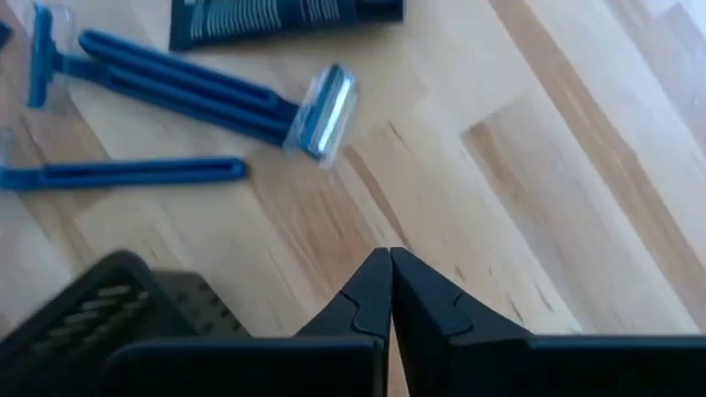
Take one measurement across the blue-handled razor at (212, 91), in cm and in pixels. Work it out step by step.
Real size: about 13.0 cm
Edge pixels: (32, 54), (346, 120)
Size in the image = sqrt((346 - 32)^2 + (120 - 54)^2) = 321 px
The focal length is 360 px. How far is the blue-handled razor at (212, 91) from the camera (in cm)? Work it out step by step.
Depth = focal length * real size / size in the image = 360 * 13.0 / 321 = 14.6 cm
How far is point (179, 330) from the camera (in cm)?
10.3
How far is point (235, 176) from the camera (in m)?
0.151
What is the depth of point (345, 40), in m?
0.154
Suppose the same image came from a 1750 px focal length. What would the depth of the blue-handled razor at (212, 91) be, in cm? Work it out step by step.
Depth = focal length * real size / size in the image = 1750 * 13.0 / 321 = 70.9 cm
